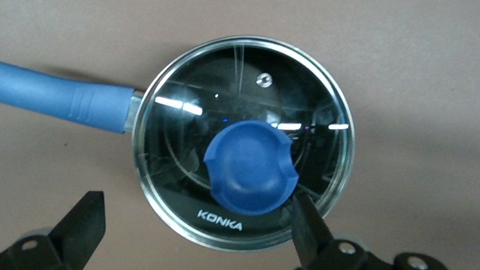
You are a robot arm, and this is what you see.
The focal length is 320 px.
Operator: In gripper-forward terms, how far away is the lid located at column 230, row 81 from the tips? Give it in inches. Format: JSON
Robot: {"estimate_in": 4.3}
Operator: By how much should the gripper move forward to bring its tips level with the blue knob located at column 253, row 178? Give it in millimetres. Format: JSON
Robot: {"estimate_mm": 42}
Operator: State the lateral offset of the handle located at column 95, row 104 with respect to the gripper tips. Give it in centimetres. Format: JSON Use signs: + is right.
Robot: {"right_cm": -8.5}
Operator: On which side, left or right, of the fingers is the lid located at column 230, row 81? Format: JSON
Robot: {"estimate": "right"}
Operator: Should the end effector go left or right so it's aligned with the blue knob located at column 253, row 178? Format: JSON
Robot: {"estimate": "right"}
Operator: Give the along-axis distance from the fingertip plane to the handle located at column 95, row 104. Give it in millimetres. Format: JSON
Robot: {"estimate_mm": 83}
